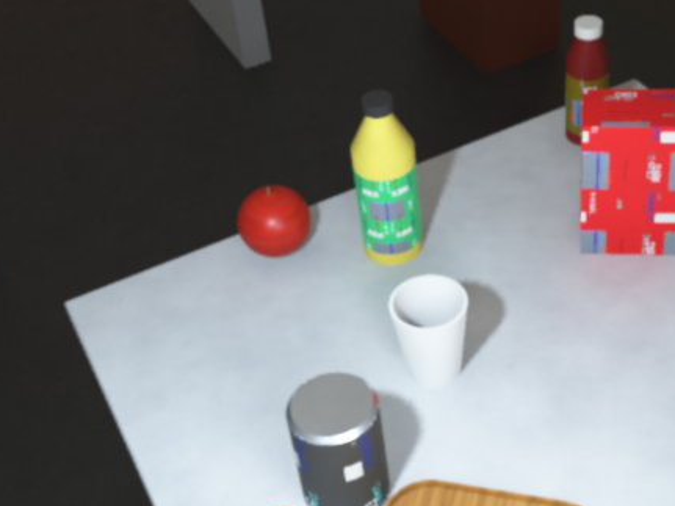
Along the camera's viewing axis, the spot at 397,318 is 40.1 inches out.
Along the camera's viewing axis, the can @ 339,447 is 35.6 inches out.
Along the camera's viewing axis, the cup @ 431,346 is 40.2 inches out.
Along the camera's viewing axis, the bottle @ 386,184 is 44.4 inches out.
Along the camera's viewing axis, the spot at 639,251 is 45.8 inches out.
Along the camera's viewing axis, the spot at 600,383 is 41.3 inches out.
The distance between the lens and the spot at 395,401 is 41.9 inches.
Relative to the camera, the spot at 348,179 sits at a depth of 101.4 inches.
